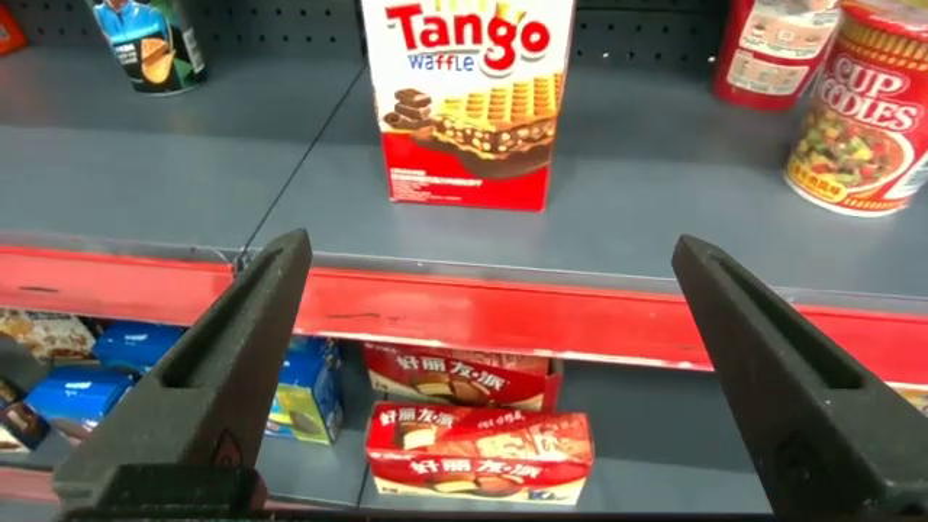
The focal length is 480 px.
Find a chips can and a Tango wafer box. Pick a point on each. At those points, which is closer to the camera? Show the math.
Chips can: at (145, 35), depth ≈ 38.8 cm
Tango wafer box: at (471, 94), depth ≈ 25.5 cm
Compare the depths: 25.5 < 38.8
Answer: Tango wafer box
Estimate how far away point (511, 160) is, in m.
0.28
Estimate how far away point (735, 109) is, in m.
0.41
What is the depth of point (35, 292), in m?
0.29
